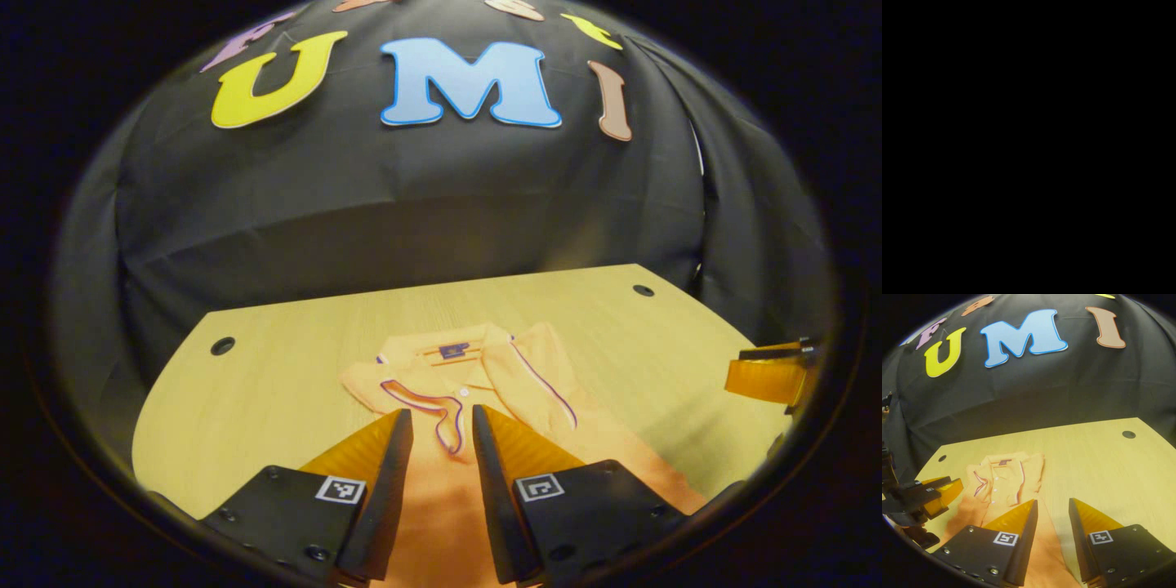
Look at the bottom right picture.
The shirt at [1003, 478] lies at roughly 33.6 centimetres from the camera.
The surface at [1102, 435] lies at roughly 39.7 centimetres from the camera.
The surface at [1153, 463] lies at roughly 22.5 centimetres from the camera.
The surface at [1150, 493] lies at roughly 16.7 centimetres from the camera.
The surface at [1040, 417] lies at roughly 53.5 centimetres from the camera.
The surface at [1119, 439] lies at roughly 35.3 centimetres from the camera.
